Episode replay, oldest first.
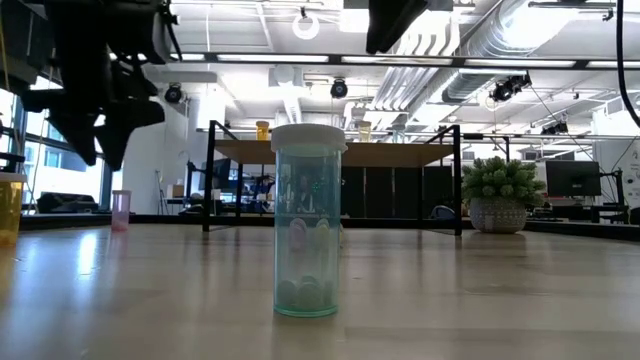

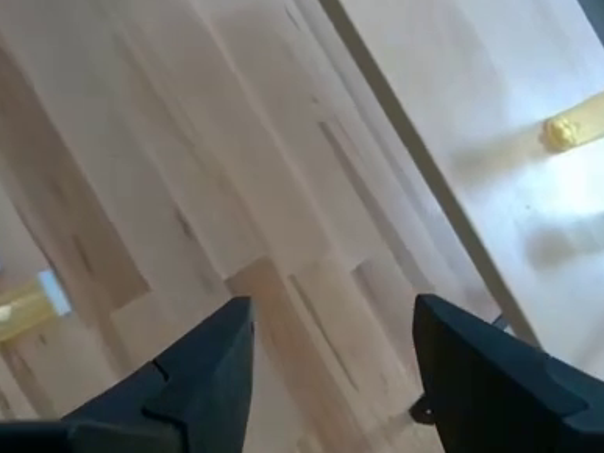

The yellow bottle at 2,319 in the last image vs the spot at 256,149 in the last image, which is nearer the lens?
the yellow bottle at 2,319 in the last image
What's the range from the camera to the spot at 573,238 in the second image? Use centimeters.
roughly 28.4 centimetres
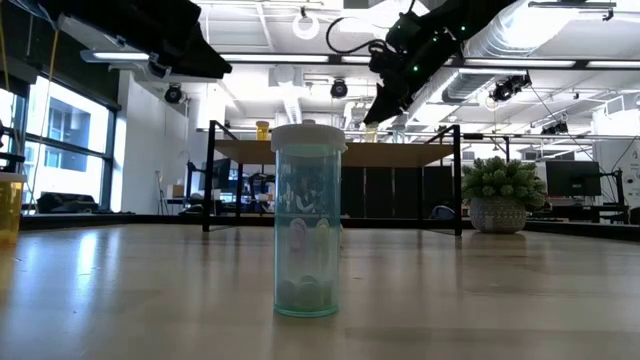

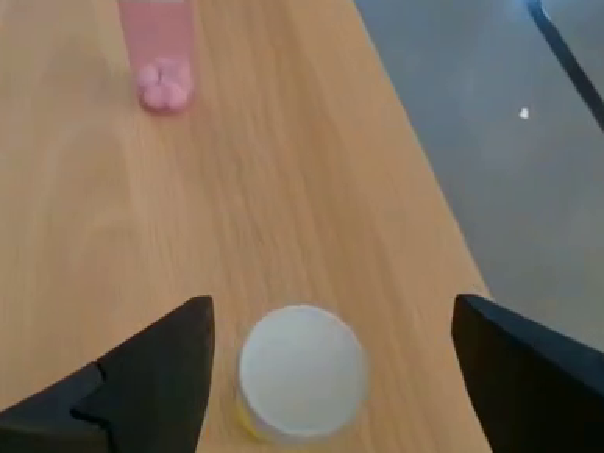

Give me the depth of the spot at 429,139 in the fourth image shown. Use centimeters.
roughly 150.6 centimetres
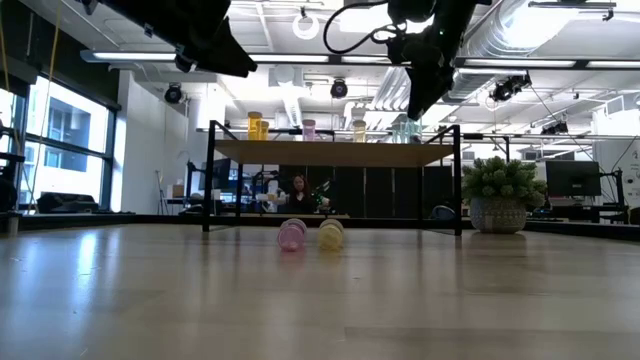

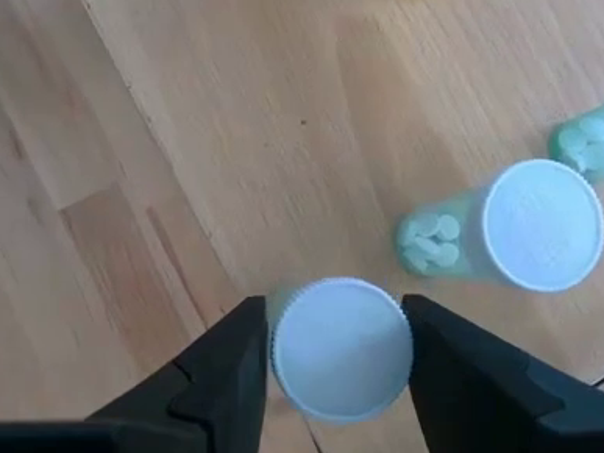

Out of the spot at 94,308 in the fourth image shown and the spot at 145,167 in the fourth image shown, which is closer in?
the spot at 94,308 in the fourth image shown
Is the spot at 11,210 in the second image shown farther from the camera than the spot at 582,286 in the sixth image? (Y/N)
Y
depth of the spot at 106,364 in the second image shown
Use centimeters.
roughly 29.3 centimetres
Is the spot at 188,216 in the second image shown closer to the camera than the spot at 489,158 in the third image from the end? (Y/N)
Y
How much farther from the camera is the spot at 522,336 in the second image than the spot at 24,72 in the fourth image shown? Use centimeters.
6.5 centimetres
